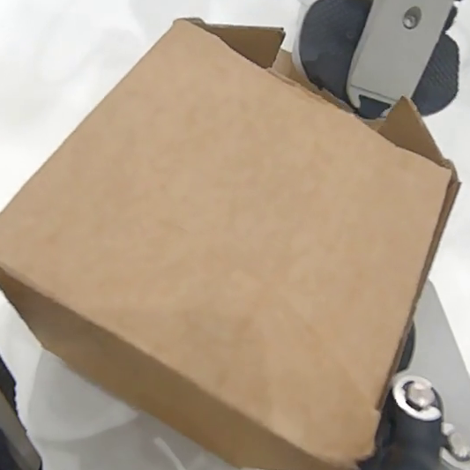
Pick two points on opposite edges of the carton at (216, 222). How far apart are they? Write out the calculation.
Real size ≈ 9.4 cm
Edges: (69, 136), (405, 332)
Size in the image = sqrt((405 - 69)^2 + (332 - 136)^2) = 389 px
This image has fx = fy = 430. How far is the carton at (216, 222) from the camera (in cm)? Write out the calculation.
Distance = focal length * real size / size in the image = 430 * 9.4 / 389 = 10.4 cm
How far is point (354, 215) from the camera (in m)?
0.10
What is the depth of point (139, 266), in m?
0.09
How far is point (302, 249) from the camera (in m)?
0.10
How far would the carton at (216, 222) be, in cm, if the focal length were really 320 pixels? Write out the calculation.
Distance = focal length * real size / size in the image = 320 * 9.4 / 389 = 7.7 cm
